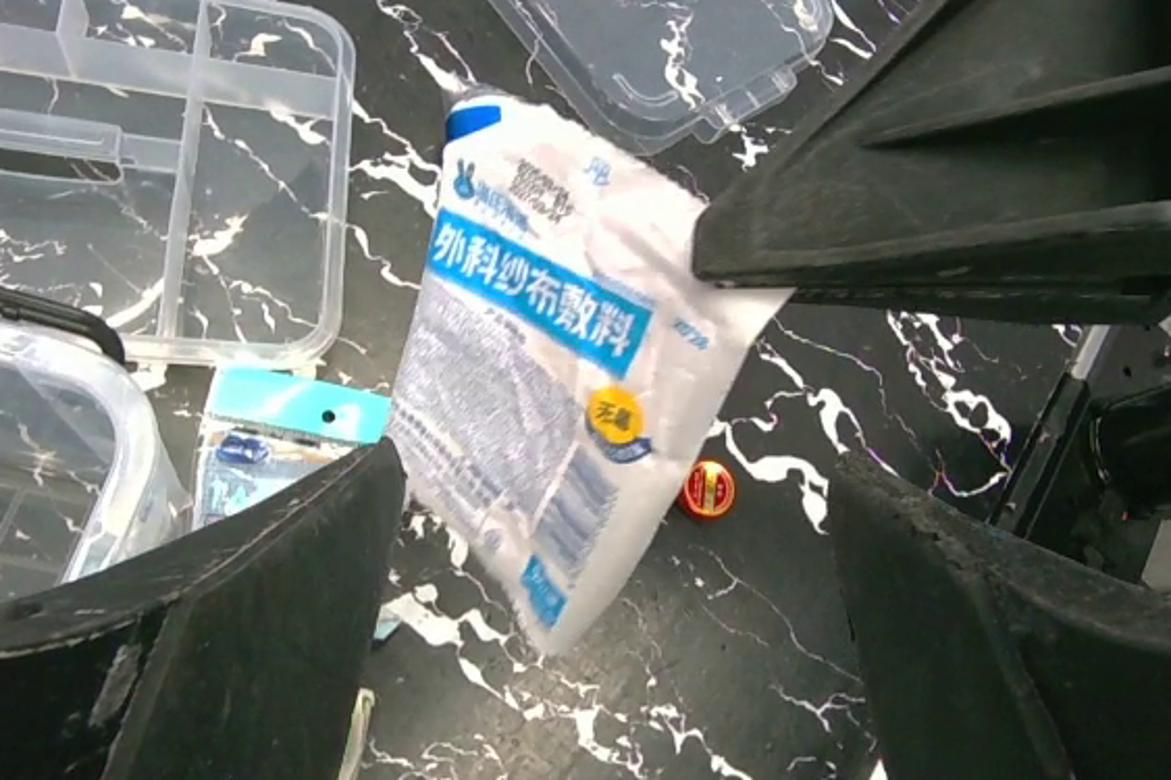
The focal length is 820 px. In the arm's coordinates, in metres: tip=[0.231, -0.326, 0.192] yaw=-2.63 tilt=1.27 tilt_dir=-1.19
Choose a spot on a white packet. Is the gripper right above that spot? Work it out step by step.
White packet: pixel (541, 367)
Going straight down, the gripper lands at: (607, 474)
Gap right in the picture ≈ -0.012 m
Gap up in the picture ≈ 0.022 m
Picture right, in the arm's axes = (cos(yaw), sin(yaw)) = (cos(-2.63), sin(-2.63)) = (-0.872, -0.490)
Picture up, in the arm's axes = (-sin(yaw), cos(yaw)) = (0.490, -0.872)
Move = gap right × picture right + gap up × picture up = -0.012 × (-0.872, -0.490) + 0.022 × (0.490, -0.872) = (0.021, -0.013) m
Goal = tip + move = (0.231, -0.326) + (0.021, -0.013) = (0.252, -0.339) m
Distance to move = √(0.021² + (-0.013)²) = 0.025 m
Lined up (within 0.02 m)? 0.025 ≥ 0.02, so no
